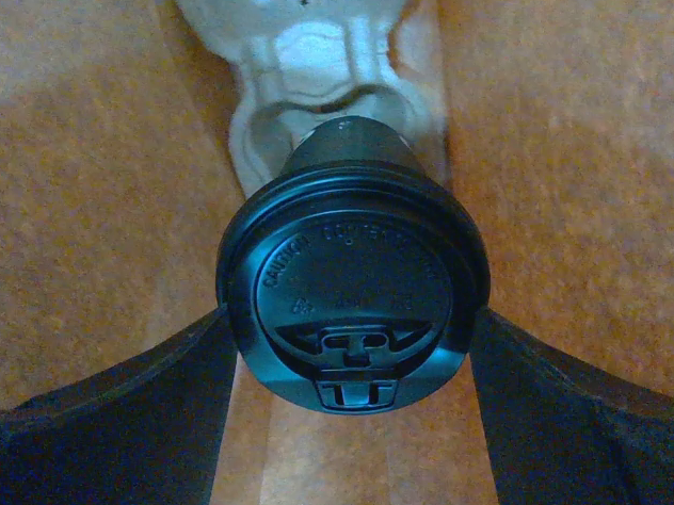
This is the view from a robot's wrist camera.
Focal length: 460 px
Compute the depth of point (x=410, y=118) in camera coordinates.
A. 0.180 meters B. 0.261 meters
B. 0.261 meters
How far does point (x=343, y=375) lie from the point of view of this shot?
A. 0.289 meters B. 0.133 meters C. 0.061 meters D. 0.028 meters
B. 0.133 meters
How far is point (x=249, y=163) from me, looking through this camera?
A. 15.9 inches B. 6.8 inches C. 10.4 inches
C. 10.4 inches
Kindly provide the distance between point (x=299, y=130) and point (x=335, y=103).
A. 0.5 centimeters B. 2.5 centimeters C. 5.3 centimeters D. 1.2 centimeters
B. 2.5 centimeters
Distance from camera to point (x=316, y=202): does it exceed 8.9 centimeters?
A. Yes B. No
A. Yes
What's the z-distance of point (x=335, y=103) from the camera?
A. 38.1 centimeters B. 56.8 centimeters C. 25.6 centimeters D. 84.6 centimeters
C. 25.6 centimeters
